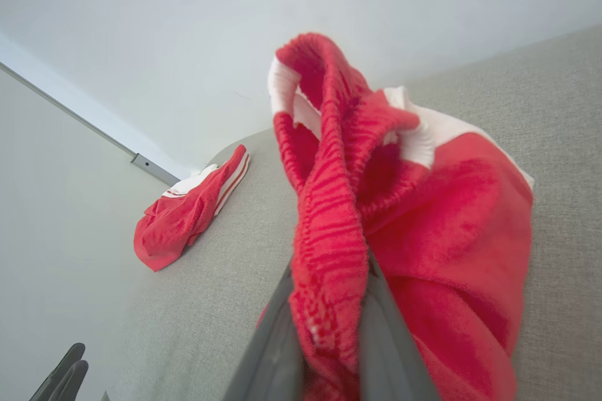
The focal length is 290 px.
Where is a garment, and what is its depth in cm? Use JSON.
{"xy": [176, 219], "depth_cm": 38.4}
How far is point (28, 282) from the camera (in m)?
0.75
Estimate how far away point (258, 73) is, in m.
0.58
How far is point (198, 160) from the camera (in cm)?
100.8
